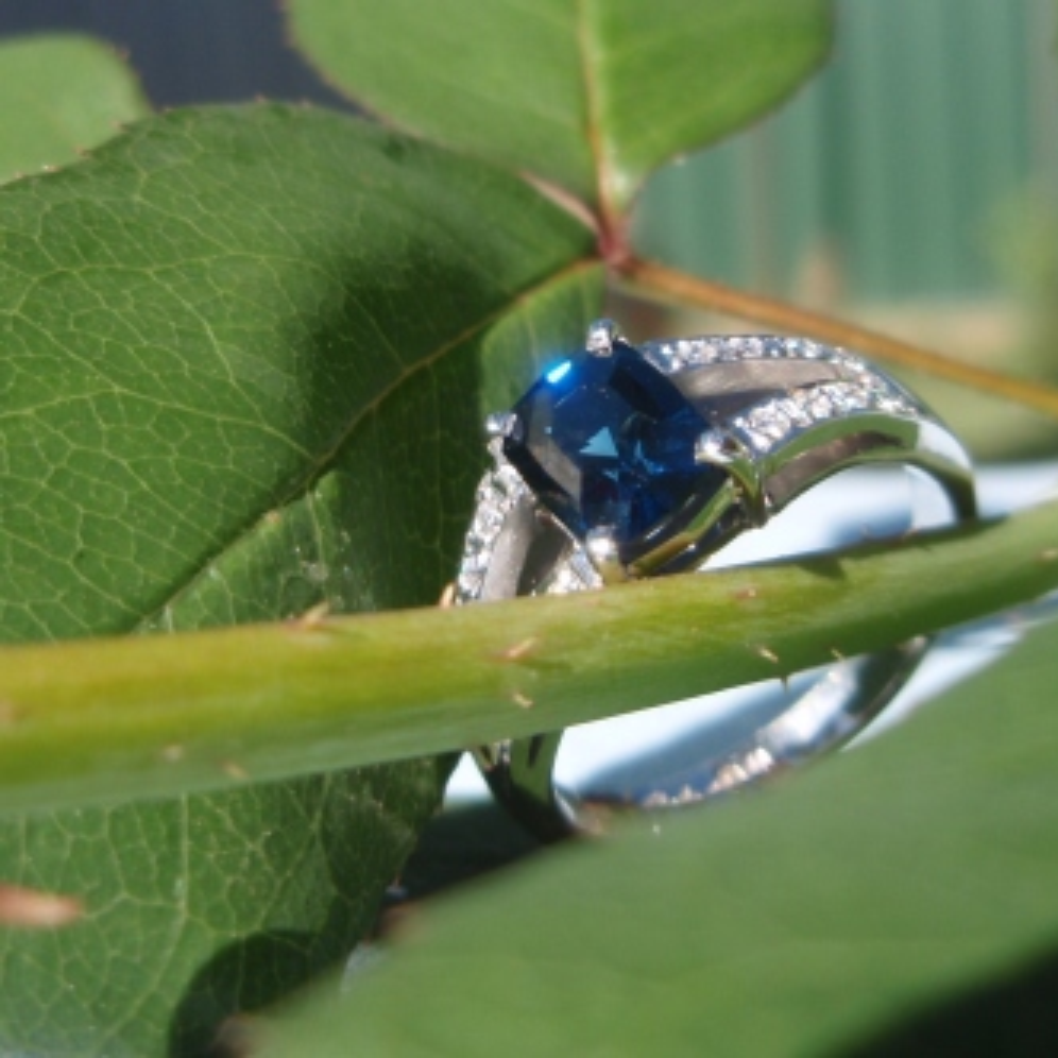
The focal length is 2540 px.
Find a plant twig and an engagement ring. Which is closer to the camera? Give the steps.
Plant twig: at (909, 358), depth ≈ 11.6 cm
Engagement ring: at (680, 505), depth ≈ 9.5 cm
Depths: 9.5 < 11.6
Closer: engagement ring
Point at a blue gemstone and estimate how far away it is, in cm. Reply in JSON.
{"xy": [613, 447], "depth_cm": 9.6}
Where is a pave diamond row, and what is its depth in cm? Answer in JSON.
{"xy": [740, 352], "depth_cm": 10.1}
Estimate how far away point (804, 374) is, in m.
0.102
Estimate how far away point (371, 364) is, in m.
0.095
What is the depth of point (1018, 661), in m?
0.069
